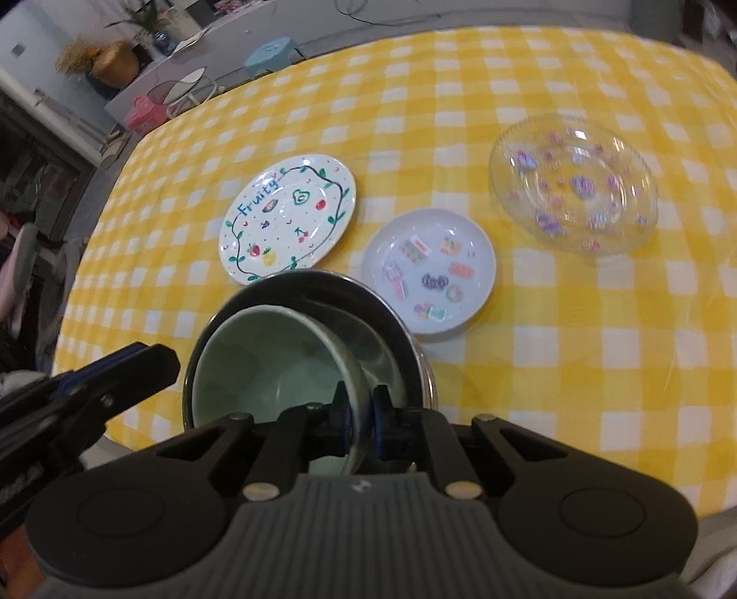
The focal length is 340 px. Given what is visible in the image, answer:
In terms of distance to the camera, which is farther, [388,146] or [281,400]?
[388,146]

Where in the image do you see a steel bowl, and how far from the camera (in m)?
(383, 323), 0.136 m

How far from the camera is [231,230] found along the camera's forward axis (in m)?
0.32

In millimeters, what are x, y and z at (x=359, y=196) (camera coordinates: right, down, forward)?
(-6, -99, 293)

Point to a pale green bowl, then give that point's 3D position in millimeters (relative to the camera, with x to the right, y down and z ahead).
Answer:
(277, 360), at (-42, 24, 156)

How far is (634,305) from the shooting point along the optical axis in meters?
0.19

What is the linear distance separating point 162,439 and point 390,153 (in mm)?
353

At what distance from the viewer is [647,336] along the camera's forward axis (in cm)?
17.7

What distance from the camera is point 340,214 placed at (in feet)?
0.92

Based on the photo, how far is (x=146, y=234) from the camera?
40.6 centimetres

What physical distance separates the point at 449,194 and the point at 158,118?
1.91 metres

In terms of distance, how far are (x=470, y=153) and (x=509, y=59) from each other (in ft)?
0.59

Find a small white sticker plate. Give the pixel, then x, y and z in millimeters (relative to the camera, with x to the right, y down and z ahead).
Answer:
(429,267), at (45, -30, 244)

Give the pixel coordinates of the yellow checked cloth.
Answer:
(461,115)

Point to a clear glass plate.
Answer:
(574, 184)

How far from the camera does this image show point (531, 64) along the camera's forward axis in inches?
11.45

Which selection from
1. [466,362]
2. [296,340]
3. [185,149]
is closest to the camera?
[296,340]

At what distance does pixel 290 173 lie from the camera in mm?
327

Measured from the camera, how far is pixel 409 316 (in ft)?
0.77

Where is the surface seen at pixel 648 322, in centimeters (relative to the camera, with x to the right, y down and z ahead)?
(19.6, 0.9, 17.9)

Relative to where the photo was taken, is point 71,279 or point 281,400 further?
point 71,279

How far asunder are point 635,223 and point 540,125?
5.06 inches
